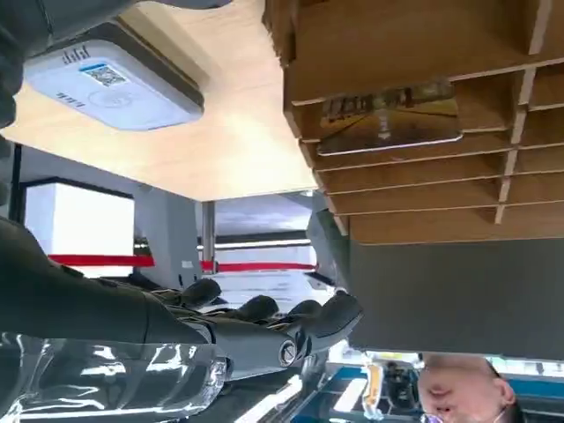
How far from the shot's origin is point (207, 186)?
66.2 centimetres

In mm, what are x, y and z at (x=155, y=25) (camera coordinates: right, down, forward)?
(-82, -120, 244)

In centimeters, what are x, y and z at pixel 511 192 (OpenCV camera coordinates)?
(13.5, -1.1, 22.9)

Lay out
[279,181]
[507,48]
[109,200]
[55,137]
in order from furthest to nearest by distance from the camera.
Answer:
[109,200] → [279,181] → [55,137] → [507,48]

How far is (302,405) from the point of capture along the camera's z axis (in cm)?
446.2

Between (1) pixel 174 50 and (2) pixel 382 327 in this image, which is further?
(2) pixel 382 327

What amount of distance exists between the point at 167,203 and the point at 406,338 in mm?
1337

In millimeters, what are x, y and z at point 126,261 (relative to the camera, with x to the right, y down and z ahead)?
(-656, 210, 1573)

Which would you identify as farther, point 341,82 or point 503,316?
point 503,316

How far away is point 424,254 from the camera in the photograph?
38.0 centimetres

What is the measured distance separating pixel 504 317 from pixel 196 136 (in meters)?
0.352

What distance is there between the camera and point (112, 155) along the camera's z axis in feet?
1.551

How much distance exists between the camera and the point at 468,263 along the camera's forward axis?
36.6cm

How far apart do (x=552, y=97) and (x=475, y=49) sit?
4.1 cm

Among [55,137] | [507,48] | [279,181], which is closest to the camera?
[507,48]

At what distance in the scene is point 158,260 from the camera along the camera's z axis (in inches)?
59.76

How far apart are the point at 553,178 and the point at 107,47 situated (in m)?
0.269

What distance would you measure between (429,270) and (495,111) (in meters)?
0.217

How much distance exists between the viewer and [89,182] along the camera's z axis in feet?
11.952

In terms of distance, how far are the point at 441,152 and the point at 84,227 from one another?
3905mm

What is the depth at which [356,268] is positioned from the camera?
1.292 feet

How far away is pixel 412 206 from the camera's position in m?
0.247

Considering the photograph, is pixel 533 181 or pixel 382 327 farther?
pixel 382 327
